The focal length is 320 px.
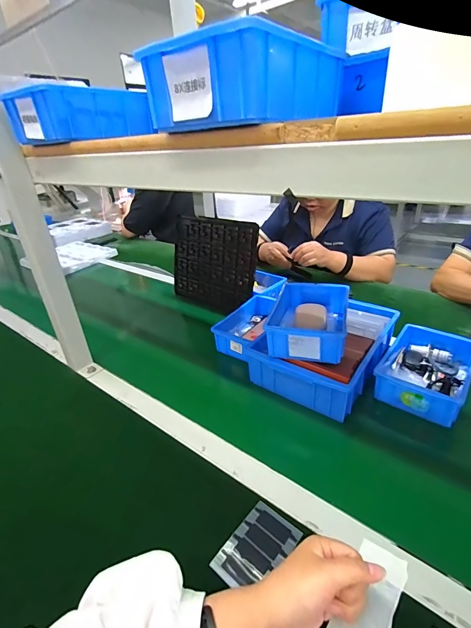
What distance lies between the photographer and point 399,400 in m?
0.56

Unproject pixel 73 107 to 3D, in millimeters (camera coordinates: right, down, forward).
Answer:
(-219, -280, 439)

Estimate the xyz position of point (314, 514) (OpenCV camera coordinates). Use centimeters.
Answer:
(10.0, 25.5, 41.1)

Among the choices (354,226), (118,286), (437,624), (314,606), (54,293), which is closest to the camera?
(314,606)

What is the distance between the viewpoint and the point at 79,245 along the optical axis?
1567 millimetres

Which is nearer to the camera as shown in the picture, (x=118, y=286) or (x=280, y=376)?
(x=280, y=376)

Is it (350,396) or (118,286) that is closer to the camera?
(350,396)

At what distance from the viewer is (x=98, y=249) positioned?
58.72 inches

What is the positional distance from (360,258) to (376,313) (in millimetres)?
361

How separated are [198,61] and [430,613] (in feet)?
1.80

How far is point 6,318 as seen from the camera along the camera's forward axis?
976mm

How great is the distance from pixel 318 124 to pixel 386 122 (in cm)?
5.1

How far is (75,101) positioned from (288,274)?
2.614ft

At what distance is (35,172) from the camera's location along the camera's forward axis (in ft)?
1.75

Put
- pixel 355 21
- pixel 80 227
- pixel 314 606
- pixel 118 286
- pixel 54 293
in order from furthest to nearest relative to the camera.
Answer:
pixel 118 286, pixel 80 227, pixel 54 293, pixel 355 21, pixel 314 606

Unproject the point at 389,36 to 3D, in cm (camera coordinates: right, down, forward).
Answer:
(17.1, -30.8, 36.0)

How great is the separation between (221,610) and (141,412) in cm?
35.9

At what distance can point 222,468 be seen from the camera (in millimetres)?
479

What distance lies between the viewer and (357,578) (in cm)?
28.3

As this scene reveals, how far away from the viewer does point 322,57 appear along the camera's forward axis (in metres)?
0.31

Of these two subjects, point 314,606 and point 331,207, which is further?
point 331,207

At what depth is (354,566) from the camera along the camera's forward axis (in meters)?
0.29

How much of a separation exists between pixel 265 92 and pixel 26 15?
4.990 ft
